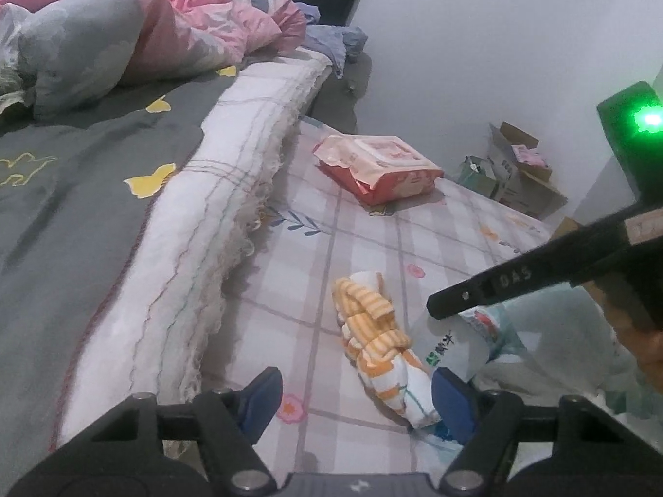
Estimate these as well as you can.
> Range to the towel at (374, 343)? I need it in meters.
It's 0.247 m away.
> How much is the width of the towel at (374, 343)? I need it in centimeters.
It's about 4.2 cm across.
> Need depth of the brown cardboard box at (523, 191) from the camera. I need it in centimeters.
167.3 cm.
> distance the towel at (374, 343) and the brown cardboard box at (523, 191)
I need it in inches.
Looks like 68.1 in.
